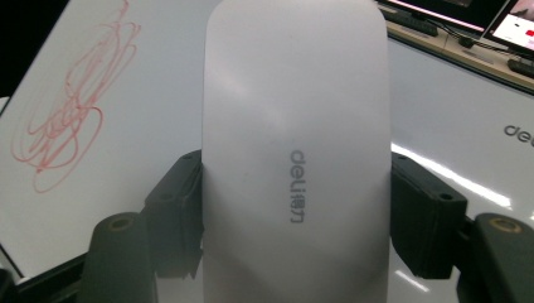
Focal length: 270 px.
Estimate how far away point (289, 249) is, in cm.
8.3
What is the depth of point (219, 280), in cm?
8.7
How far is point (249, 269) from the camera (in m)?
0.09
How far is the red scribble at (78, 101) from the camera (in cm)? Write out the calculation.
Real size ≈ 15.4 cm
Opposite edges: (31, 165), (136, 25)
Size in pixels = sqrt((136 - 31)^2 + (165 - 25)^2) = 175 px
Depth = focal length * real size / size in pixels = 270 * 15.4 / 175 = 23.8 cm
